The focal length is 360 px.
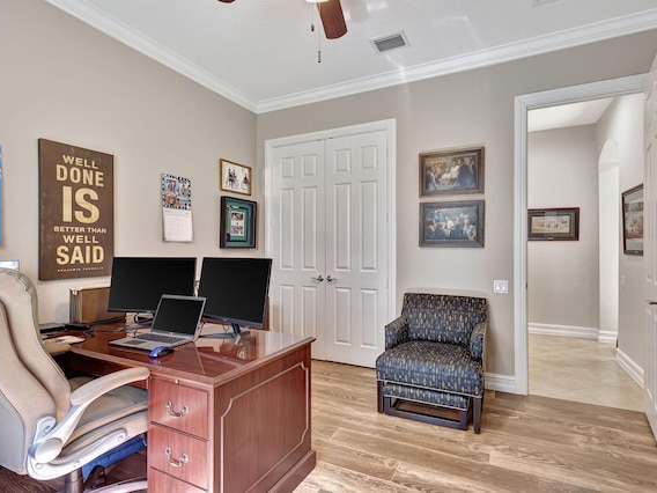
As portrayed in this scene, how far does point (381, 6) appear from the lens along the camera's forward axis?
8.38 feet

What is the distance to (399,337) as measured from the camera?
9.85 ft

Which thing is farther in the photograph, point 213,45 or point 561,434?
point 213,45

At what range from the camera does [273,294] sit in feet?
14.3

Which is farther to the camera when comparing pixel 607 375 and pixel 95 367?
pixel 607 375

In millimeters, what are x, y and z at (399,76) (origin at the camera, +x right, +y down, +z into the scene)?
(711, -1681, 3550)

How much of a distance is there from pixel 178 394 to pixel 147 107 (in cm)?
257

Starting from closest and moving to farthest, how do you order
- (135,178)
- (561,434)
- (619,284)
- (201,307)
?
1. (201,307)
2. (561,434)
3. (135,178)
4. (619,284)

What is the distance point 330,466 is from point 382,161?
274 cm

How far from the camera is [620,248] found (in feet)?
13.3

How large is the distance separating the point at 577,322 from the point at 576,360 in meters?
1.24

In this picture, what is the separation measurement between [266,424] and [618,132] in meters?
4.88

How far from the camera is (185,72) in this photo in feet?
11.3

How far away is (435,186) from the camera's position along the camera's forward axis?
3.43m

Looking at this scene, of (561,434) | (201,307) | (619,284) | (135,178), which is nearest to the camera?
(201,307)

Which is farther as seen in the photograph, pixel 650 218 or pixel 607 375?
pixel 607 375

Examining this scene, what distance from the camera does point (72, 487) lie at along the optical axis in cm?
169

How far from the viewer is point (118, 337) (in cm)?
219

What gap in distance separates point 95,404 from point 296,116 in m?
3.40

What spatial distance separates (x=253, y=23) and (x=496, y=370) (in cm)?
353

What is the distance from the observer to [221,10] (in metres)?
2.64

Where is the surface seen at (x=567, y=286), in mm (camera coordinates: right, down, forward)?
(3469, 578, 5091)

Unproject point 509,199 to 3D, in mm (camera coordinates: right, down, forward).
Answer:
(1601, -413, 3118)
